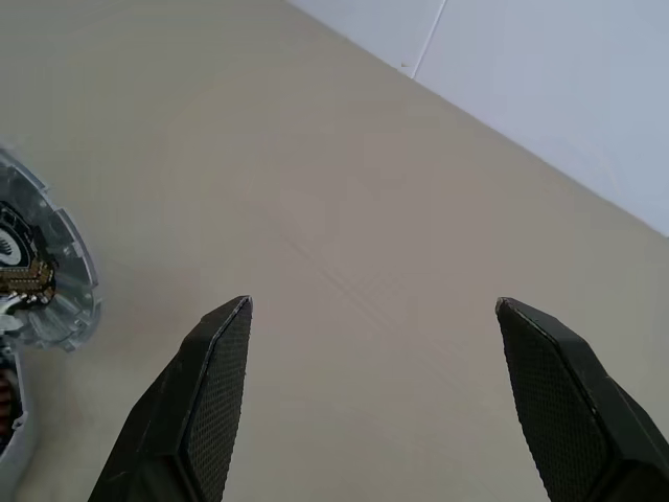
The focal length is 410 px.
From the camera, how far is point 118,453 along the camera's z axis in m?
0.062

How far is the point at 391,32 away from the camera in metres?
0.619

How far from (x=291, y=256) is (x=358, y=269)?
49mm

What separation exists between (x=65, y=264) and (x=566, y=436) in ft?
0.514

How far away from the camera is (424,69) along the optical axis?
612 mm

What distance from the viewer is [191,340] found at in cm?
8.1

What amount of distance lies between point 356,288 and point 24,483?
19.9 centimetres

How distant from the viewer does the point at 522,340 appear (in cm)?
9.1

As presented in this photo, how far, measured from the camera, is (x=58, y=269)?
0.489 feet

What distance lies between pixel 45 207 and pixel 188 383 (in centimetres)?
10.0

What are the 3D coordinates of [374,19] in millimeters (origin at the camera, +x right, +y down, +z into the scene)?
(69, -350, 627)

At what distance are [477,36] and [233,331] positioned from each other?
59.3 cm

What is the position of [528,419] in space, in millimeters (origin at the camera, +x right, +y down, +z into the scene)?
(43, 37, 87)

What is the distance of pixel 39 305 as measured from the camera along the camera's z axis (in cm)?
16.4

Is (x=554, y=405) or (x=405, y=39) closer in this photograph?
(x=554, y=405)

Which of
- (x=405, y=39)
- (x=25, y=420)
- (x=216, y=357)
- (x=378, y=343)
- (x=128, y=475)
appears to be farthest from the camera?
(x=405, y=39)

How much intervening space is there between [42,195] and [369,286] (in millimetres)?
204

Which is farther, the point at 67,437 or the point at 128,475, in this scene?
the point at 67,437

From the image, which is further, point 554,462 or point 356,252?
point 356,252

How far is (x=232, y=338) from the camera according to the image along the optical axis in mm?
90

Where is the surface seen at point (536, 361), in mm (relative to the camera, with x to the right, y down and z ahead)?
(43, 23, 84)

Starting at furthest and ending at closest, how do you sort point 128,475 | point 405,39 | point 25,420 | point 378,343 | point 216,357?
1. point 405,39
2. point 378,343
3. point 25,420
4. point 216,357
5. point 128,475

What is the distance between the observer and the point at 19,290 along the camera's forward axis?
0.545 feet
